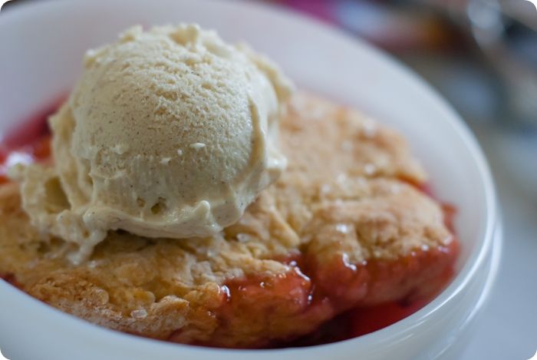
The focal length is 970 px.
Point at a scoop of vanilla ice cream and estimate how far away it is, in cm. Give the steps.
Location: (159, 140)
Edges: (30, 213), (278, 71)
Size in the image = sqrt((278 - 30)**2 + (213 - 71)**2) = 286 px
Actual size ~ 6.3 cm
Depth = focal length * actual size / size in the image = 970 * 6.3 / 286 = 21.4 cm
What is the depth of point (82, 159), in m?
0.22
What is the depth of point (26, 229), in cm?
22.1
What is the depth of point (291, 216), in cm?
23.1
